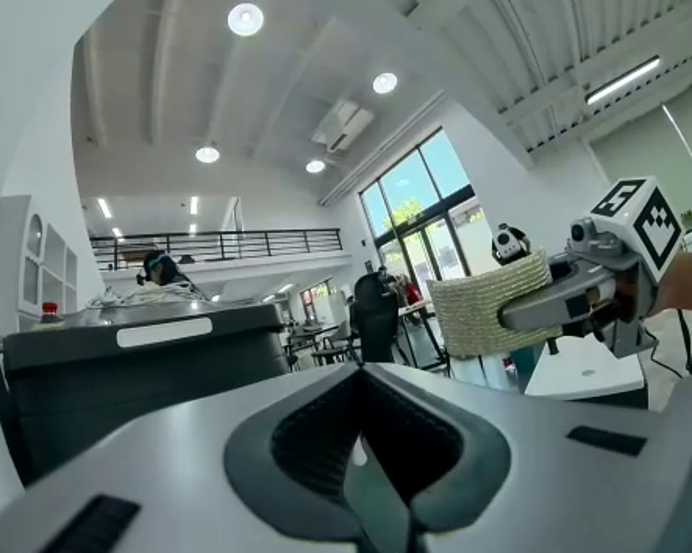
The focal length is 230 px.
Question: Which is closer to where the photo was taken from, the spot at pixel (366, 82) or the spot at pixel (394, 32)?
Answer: spot at pixel (394, 32)

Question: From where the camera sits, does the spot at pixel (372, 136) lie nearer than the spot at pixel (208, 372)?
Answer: No.

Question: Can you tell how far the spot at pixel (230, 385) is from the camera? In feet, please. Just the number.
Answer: 1.2

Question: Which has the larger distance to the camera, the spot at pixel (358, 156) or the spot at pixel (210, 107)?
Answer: spot at pixel (358, 156)

